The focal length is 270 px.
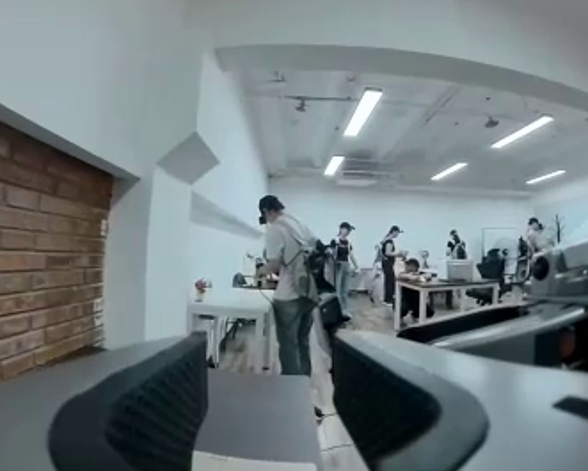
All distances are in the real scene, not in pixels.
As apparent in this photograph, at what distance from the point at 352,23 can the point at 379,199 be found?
3.62 meters

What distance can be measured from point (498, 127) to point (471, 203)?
5.039ft

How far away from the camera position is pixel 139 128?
2.870ft

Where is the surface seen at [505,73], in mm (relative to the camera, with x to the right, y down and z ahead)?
(1231, -868, 1168)

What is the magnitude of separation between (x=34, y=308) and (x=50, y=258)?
15.8cm

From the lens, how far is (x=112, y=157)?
74.0 cm

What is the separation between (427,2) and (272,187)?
3.64m

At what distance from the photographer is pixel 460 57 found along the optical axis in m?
1.11

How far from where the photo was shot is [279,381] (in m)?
0.80

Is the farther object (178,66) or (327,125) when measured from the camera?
(327,125)

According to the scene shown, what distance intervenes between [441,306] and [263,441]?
5366 millimetres

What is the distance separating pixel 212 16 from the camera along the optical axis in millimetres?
1083

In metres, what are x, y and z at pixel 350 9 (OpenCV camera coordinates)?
(0.323, -1.147, 1.100)

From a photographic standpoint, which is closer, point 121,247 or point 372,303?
point 121,247

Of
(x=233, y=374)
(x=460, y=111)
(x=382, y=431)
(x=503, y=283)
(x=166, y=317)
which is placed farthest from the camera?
(x=503, y=283)

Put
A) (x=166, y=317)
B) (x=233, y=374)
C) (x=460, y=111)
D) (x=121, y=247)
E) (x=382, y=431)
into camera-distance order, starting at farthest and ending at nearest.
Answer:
1. (x=460, y=111)
2. (x=166, y=317)
3. (x=121, y=247)
4. (x=233, y=374)
5. (x=382, y=431)

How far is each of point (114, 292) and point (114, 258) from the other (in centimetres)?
13.2

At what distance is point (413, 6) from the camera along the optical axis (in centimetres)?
111.2

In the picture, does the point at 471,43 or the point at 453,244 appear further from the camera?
the point at 453,244

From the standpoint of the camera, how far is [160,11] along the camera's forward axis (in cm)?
85.3

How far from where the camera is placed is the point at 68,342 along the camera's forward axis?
2.317 ft

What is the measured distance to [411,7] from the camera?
1.11 meters

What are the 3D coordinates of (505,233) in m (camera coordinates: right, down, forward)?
(3.957, 0.062, 4.441)
